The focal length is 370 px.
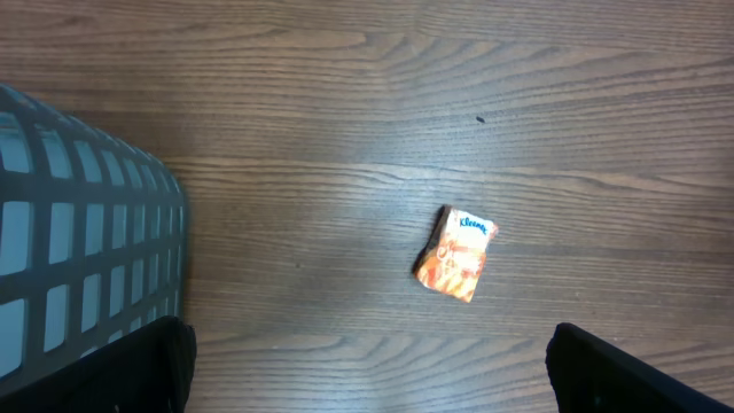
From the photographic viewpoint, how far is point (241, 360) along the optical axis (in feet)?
1.144

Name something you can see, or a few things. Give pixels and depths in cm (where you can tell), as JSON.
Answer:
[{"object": "orange tissue pack", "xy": [455, 252], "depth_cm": 32.3}, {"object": "dark mesh basket", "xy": [69, 230]}]

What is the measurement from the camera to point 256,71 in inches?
13.60

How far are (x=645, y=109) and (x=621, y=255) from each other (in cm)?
14.4

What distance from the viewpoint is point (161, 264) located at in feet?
0.877

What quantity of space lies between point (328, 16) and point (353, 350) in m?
0.315

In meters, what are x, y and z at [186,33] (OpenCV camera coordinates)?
(-0.169, -0.161, 0.343)

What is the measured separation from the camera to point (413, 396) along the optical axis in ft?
1.166

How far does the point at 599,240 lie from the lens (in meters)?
0.360

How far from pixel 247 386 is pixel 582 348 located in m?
0.342

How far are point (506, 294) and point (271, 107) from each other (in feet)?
0.934

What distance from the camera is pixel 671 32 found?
14.20 inches

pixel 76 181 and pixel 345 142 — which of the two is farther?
pixel 345 142

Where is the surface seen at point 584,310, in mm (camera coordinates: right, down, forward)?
(211, 100, 361)

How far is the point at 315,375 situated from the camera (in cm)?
35.2

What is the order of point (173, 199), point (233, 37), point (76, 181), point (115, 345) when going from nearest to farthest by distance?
point (115, 345)
point (76, 181)
point (173, 199)
point (233, 37)

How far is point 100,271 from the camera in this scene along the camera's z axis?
0.613 ft
